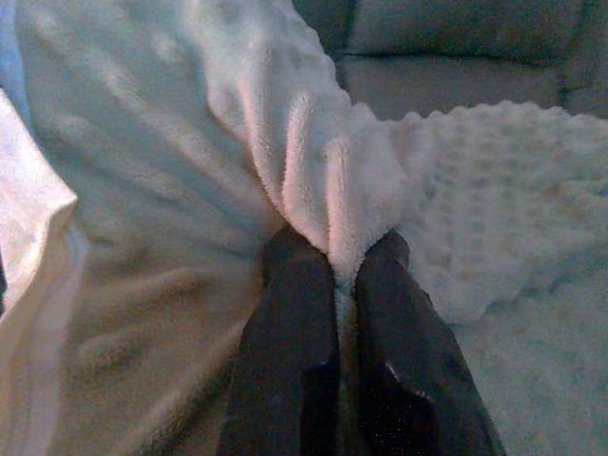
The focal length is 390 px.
What's the range from the camera to the point at 581,158 (cm)? No need to be exact. Number only.
14
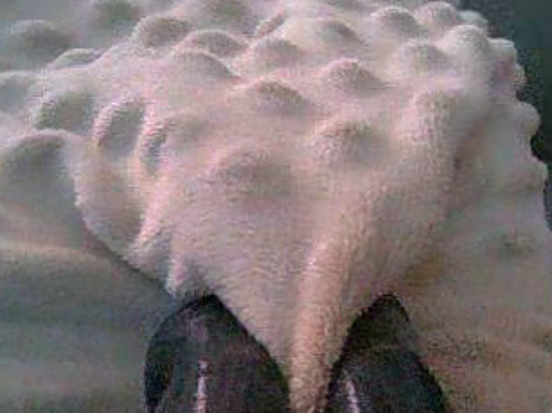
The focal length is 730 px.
What's the range from the camera to the point at 511,343 (cm)? No need to be exact. Number only.
12
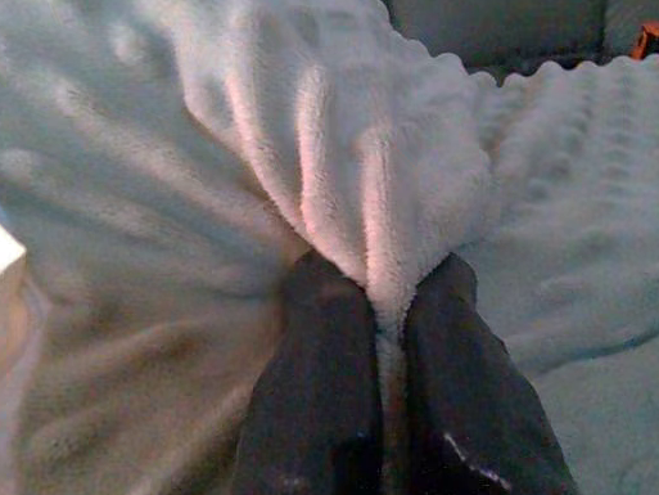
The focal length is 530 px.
What's the range from the camera to the point at 576,296 (cm)? No need to be exact. Number only.
11
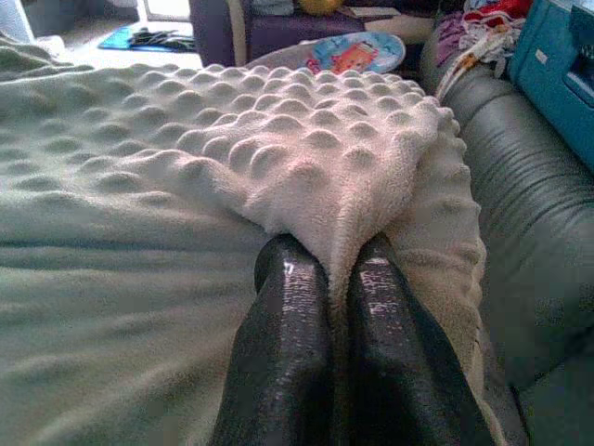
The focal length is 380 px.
What's the range from the camera to the point at 158,169 (cm)? No need to be exact. Number only.
12
